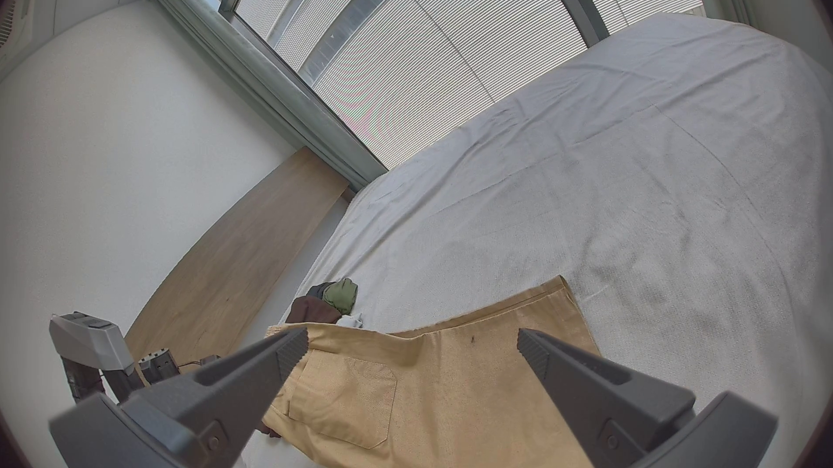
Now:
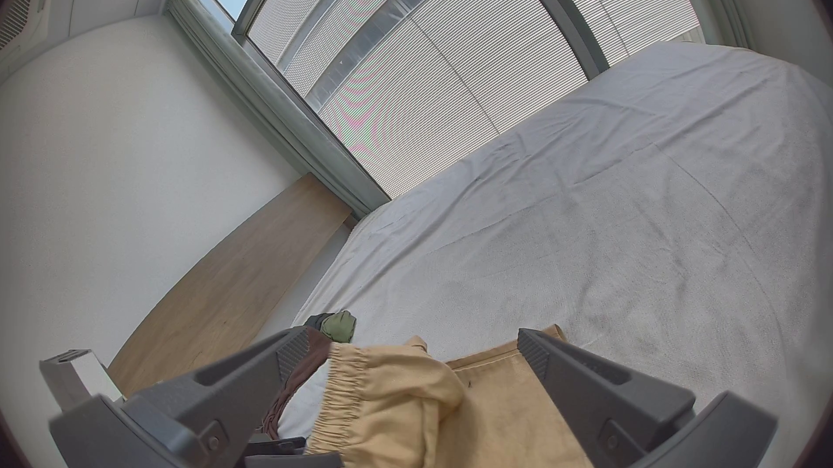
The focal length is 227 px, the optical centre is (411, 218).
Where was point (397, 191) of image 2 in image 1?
[394, 161]
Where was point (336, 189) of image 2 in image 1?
[332, 162]
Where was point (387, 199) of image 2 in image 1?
[385, 170]
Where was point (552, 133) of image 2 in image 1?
[551, 97]
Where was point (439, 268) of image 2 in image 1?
[439, 230]
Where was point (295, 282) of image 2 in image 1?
[296, 256]
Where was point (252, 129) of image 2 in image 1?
[244, 106]
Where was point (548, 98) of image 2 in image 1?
[547, 65]
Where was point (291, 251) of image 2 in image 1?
[289, 226]
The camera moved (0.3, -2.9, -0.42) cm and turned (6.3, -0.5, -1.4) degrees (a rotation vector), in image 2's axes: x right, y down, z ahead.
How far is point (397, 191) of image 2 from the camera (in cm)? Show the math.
Same point in image 1: (394, 161)
Lens distortion: small
Corrected for the turn = (394, 161) rotated by (-6.3, 0.5, 1.4) degrees = (397, 187)
Shift in y = 187 - 191 = -4 px, too small to triangulate
Estimated depth ≈ 144.5 cm
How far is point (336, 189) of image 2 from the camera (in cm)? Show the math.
Same point in image 1: (332, 162)
Lens distortion: small
Corrected for the turn = (332, 162) rotated by (-6.3, 0.5, 1.4) degrees = (337, 186)
Shift in y = 186 - 189 = -3 px, too small to triangulate
Estimated depth ≈ 141.1 cm
